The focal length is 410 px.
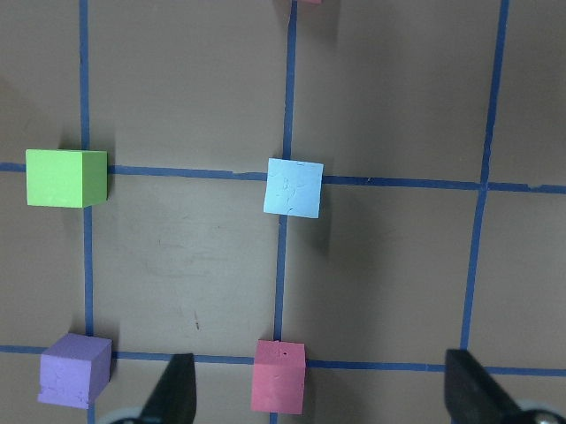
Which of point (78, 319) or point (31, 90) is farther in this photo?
point (78, 319)

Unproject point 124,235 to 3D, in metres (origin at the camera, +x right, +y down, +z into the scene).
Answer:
(-0.198, 0.030, 0.499)

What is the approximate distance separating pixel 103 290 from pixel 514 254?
0.51 metres

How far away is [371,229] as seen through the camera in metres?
0.50

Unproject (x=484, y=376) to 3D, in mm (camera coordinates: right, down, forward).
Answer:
(60, 50, 123)

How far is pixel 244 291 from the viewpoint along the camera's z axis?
510 millimetres

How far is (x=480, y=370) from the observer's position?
127 mm

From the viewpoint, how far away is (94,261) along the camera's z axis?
504mm

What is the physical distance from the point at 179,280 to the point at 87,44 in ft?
0.97

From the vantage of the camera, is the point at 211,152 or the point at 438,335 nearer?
the point at 211,152

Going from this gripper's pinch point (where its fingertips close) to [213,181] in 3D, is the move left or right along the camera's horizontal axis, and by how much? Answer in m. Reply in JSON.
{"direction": "left", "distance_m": 0.100}

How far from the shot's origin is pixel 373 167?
48.8 centimetres

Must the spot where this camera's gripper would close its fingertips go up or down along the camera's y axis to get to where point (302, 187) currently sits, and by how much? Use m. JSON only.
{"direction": "up", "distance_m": 0.084}

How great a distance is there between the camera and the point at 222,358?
0.52m

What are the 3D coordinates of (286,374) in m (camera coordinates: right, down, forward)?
(0.000, 0.186, 0.463)

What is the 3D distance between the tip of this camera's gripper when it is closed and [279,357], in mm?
341

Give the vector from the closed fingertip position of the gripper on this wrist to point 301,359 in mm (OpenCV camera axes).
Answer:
(5, 116, 321)

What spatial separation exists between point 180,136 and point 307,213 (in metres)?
0.18

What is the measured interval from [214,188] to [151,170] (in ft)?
0.25

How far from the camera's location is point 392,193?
19.40 inches

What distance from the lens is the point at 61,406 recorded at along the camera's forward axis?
1.743 feet

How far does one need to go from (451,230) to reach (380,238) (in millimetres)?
87

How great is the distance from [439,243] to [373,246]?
0.267 ft

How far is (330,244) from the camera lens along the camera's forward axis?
501mm
